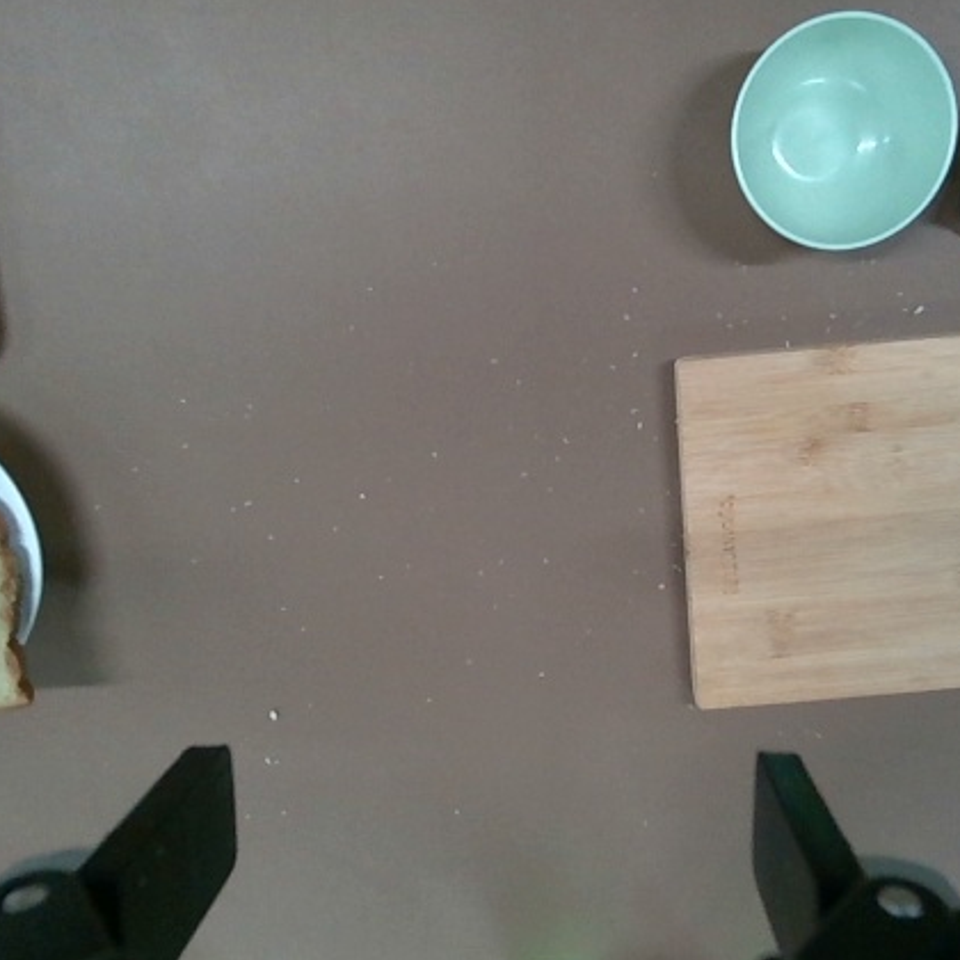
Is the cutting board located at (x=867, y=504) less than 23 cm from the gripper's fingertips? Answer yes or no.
No

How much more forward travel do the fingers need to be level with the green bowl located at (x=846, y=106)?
35.4 cm

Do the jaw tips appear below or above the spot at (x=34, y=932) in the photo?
Above

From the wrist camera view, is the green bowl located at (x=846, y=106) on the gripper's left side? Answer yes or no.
No

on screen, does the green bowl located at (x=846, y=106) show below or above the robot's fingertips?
Above

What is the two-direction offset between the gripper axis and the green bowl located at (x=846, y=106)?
Right: 17.4 cm; up: 21.4 cm

